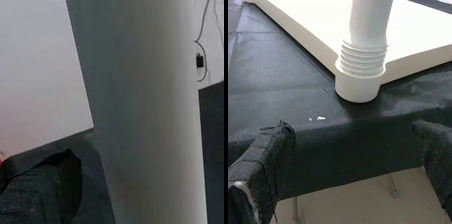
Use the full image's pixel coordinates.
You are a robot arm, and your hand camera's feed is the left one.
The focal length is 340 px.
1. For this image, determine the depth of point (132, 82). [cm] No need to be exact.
Maybe 9 cm.
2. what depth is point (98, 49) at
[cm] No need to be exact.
Looks like 9 cm.
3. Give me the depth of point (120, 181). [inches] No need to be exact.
Maybe 4 in.
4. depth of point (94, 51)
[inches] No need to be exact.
Roughly 4 in from the viewpoint.
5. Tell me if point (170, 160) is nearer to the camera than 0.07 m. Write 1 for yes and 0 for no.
0
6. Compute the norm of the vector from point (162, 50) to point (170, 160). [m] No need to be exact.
Roughly 0.03 m in a straight line.
